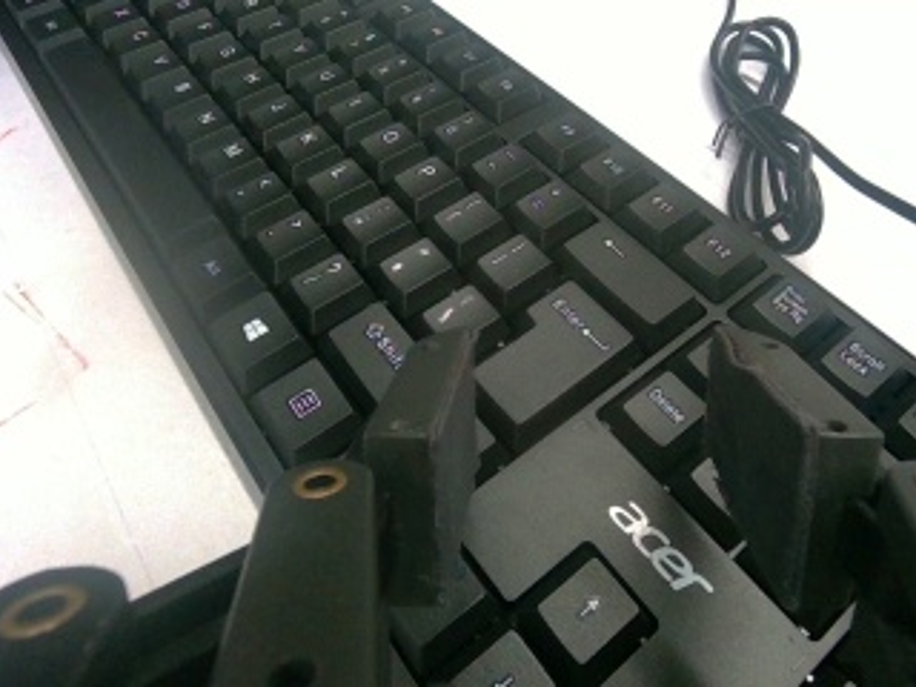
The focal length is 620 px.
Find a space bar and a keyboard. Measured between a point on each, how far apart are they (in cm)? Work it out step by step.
Space bar: pixel (170, 207), depth ~ 16.4 cm
Keyboard: pixel (362, 193), depth ~ 16.4 cm
Difference across the image ~ 5.1 cm
Depth difference = 16.4 - 16.4 = 0.0 cm
Total distance = sqrt(difference across the image**2 + depth difference**2) = sqrt(5.1**2 + 0.0**2) = 5.1 cm
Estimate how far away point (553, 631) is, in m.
0.106
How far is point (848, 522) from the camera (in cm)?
7.0
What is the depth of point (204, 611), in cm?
6.3
